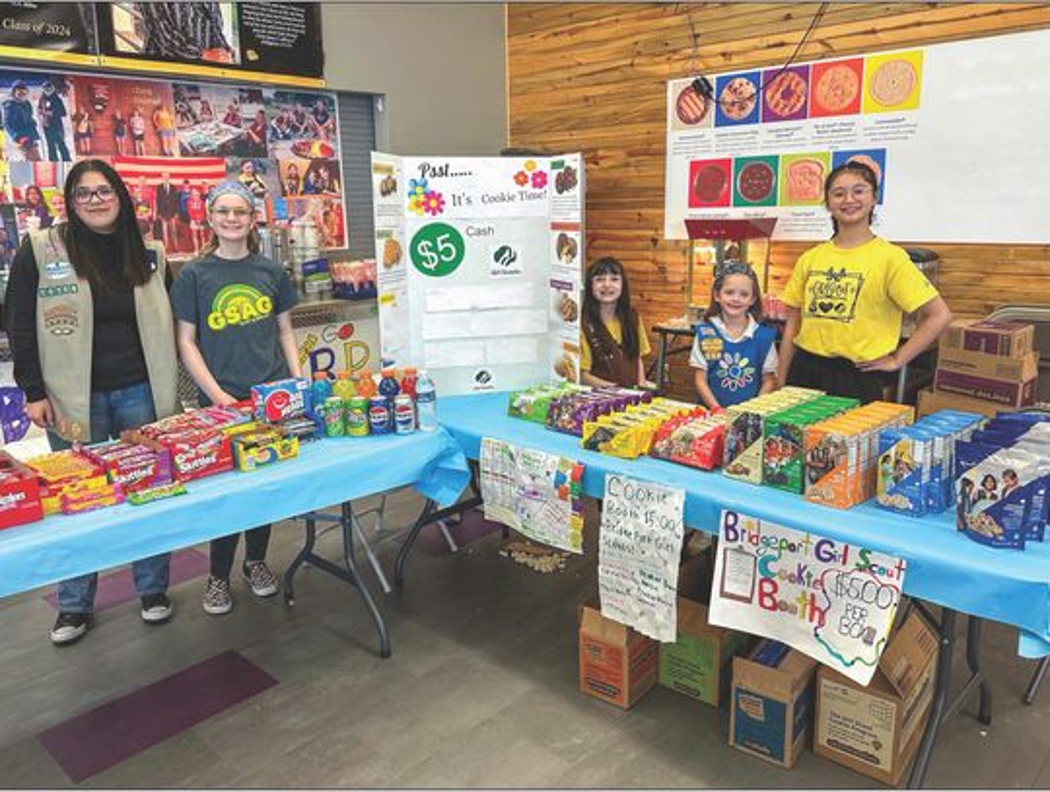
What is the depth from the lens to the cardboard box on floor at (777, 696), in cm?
214.3
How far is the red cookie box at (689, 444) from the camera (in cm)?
219.9
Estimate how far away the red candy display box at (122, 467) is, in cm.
203.1
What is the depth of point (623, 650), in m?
2.410
